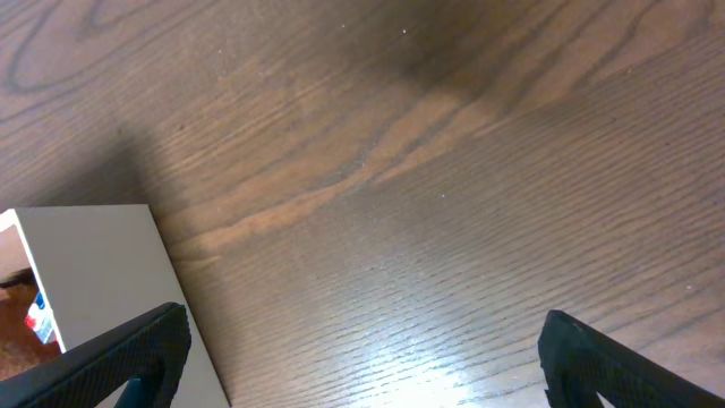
Input: please estimate depth for the point at (410, 292)
(in centimeters)
Output: approx. 25.9 cm
Input: Compute the depth of the point at (354, 95) in camera coordinates. (in centimeters)
Output: approx. 26.9 cm
Input: How far back from the point at (648, 129) is the point at (355, 357) along the optical axis? (in centimeters)
Output: approx. 5.0 cm
Input: Work out whether the point at (651, 119) or the point at (339, 51) is the more distant one.
Output: the point at (339, 51)
Input: Give the depth of the point at (499, 158) relative to the camera. (in centimeters)
Output: approx. 24.3 cm
